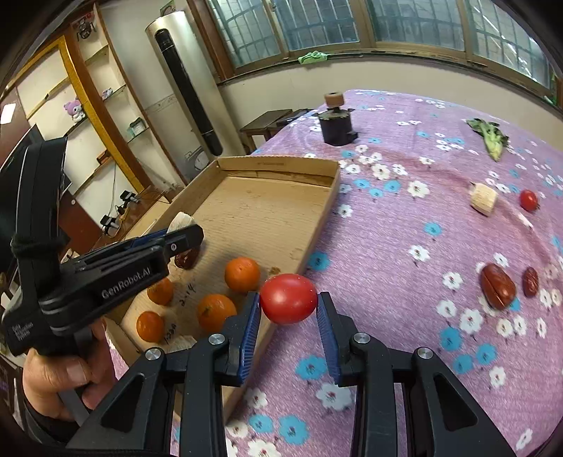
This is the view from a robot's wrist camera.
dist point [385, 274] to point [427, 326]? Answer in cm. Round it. Approx. 6 centimeters.
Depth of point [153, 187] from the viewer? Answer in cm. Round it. Approx. 161 centimeters.
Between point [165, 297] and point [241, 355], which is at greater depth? Point [165, 297].
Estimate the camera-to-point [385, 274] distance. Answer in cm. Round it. Approx. 18 centimeters.
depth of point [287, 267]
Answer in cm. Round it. Approx. 21 centimeters.
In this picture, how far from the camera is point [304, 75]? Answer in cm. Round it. Approx. 115 centimeters.
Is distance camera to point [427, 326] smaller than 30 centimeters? Yes.
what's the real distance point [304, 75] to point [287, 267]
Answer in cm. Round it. Approx. 150 centimeters.
